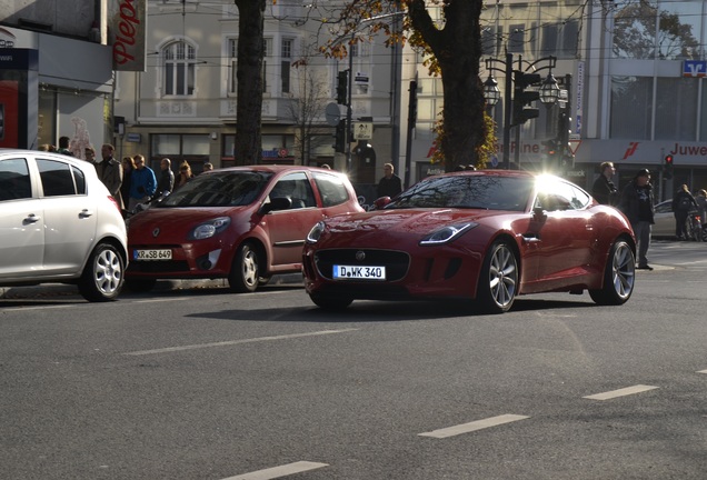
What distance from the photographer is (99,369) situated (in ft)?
29.4

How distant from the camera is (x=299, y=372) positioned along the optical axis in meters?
8.89

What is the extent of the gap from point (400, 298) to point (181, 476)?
23.6ft

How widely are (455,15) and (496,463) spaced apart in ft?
72.4

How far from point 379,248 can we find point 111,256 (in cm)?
372

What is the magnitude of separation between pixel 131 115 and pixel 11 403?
2289 inches

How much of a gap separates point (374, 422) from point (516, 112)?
23.3 metres

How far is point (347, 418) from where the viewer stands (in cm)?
721

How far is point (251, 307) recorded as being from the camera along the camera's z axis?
14.2 meters

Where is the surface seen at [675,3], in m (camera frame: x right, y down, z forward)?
(13.69, -10.05, 62.72)

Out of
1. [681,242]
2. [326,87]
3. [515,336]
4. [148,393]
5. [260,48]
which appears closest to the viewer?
[148,393]

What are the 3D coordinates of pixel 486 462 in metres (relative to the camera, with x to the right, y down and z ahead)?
(0.55, 0.92, 6.11)

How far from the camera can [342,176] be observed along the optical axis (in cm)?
1984

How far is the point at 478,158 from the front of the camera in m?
27.9

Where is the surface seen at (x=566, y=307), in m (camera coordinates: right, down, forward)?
(2.14, 0.68, 14.84)

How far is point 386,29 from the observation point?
3133cm

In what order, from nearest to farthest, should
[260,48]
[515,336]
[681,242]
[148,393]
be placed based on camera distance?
[148,393]
[515,336]
[260,48]
[681,242]

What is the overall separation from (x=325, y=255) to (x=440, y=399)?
18.2 feet

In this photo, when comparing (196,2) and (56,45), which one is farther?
(196,2)

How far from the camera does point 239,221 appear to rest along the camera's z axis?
17172 millimetres

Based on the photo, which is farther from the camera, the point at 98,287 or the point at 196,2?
the point at 196,2

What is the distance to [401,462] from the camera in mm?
6082

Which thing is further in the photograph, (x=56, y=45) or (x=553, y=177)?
(x=56, y=45)
